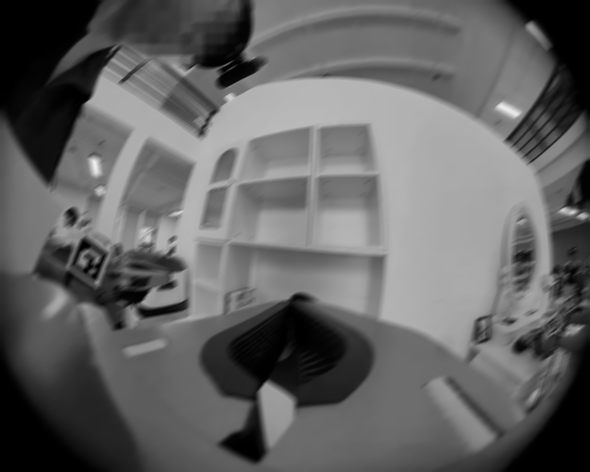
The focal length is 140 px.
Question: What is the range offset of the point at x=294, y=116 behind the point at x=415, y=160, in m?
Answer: 0.390 m

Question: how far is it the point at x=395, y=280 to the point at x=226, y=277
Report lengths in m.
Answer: 0.832 m

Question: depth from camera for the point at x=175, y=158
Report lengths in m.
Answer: 1.457 m

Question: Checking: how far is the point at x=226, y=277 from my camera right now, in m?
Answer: 0.641 m

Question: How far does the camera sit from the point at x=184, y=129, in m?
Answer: 1.367 m

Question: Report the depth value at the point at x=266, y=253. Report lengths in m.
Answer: 0.906 m

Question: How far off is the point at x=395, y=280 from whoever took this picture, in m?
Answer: 0.574 m

